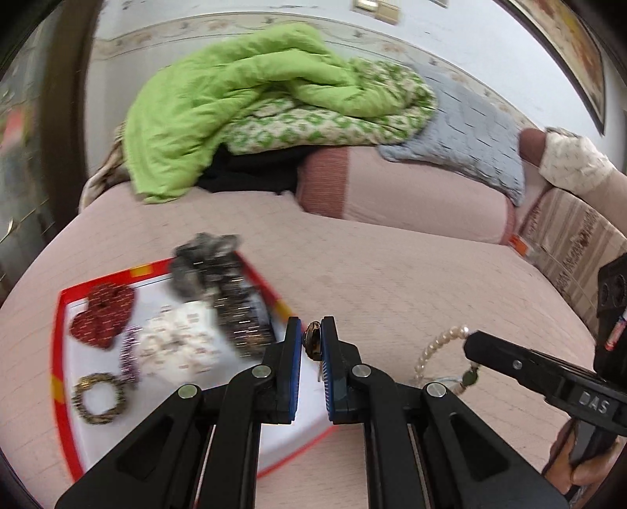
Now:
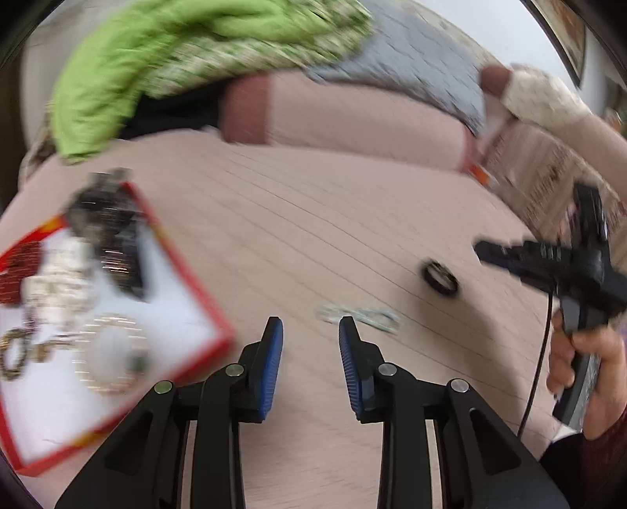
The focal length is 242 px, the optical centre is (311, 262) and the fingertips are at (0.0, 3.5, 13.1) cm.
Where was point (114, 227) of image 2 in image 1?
[229, 293]
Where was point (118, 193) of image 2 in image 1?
[226, 258]
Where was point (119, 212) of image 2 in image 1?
[232, 278]
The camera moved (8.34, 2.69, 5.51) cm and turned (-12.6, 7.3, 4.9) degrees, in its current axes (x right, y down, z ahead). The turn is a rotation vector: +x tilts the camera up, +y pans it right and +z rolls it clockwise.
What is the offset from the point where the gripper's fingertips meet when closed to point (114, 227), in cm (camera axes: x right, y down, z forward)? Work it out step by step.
Same point in image 1: (229, 293)
Lens distortion: too large to triangulate
Estimated depth ~ 16.1 cm
Right of the camera ~ -17.7 cm
Down from the camera ~ -3.1 cm
Offset = (right, down, depth) - fingertips = (-17.7, -3.1, 16.1) - (0.0, 3.5, 13.1) = (-17.7, -6.6, 3.0) cm
Is that point where the fingertips would close? no
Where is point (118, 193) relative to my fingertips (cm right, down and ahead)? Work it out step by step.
Same point in image 1: (226, 258)
Lens distortion: too large to triangulate
Estimated depth ~ 19.8 cm
Right of the camera ~ -21.7 cm
Down from the camera ~ -7.8 cm
Offset = (right, down, depth) - fingertips = (-21.7, -7.8, 19.8) - (0.0, 3.5, 13.1) = (-21.7, -11.3, 6.7) cm
Is that point where the fingertips would close? no
